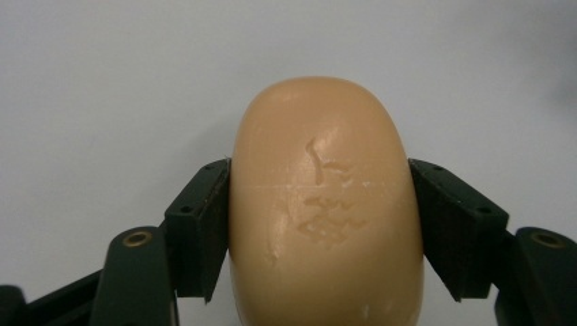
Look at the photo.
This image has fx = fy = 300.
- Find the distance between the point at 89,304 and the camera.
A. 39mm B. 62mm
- B
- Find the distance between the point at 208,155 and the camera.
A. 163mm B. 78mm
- A
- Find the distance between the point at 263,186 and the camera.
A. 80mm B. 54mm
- A
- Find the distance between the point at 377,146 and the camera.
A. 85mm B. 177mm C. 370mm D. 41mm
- A
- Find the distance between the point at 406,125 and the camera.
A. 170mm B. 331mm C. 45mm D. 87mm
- A
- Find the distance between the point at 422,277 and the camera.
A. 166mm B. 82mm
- B
